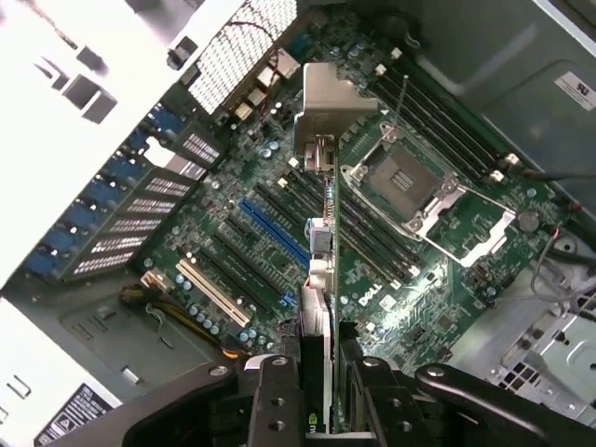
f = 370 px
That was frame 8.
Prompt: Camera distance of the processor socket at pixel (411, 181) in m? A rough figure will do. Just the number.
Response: 0.35

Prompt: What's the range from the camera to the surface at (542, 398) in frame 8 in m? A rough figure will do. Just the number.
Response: 0.31

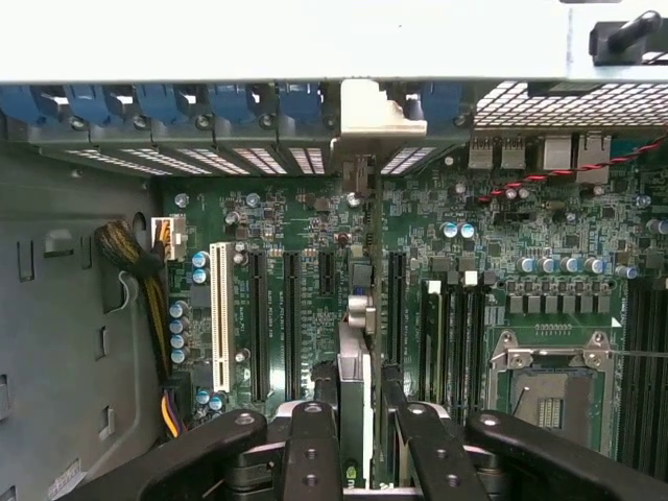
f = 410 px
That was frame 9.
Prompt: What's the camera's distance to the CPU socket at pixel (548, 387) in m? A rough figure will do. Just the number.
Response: 0.25

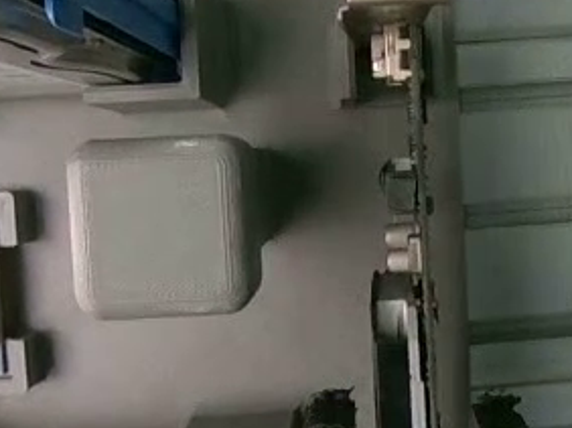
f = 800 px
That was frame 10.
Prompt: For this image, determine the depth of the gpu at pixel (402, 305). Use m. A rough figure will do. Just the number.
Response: 0.19

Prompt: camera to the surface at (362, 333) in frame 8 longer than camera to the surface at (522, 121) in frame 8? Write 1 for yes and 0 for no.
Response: 1

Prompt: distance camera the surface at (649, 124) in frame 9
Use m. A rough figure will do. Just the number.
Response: 0.20

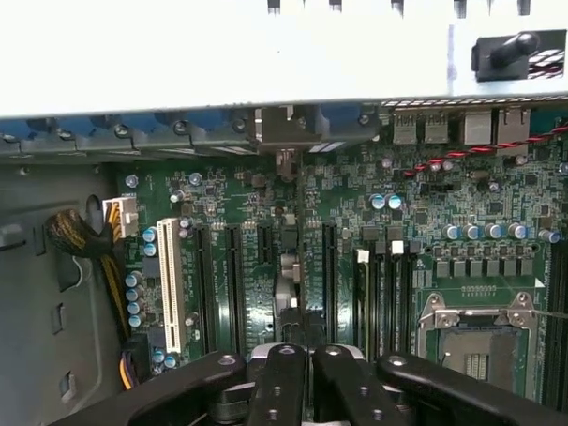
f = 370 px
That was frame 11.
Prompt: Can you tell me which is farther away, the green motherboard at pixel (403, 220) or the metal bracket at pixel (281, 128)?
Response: green motherboard

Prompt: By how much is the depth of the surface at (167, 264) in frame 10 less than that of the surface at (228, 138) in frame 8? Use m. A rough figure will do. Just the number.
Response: 0.22

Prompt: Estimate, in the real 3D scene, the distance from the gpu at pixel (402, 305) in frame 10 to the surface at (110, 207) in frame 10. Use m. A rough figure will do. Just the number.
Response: 0.09

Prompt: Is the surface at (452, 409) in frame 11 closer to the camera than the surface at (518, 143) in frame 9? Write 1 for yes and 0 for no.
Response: 1

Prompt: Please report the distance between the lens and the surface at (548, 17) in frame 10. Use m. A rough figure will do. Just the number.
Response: 0.26

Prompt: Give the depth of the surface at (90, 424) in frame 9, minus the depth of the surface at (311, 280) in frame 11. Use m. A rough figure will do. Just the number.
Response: -0.06

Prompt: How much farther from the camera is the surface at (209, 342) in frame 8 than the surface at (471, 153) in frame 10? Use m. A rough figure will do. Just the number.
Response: 0.08

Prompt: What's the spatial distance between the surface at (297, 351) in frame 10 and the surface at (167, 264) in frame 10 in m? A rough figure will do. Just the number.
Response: 0.15

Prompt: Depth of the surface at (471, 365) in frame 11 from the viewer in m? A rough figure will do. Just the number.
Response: 0.24

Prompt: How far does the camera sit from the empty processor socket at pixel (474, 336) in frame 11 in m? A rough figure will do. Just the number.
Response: 0.24

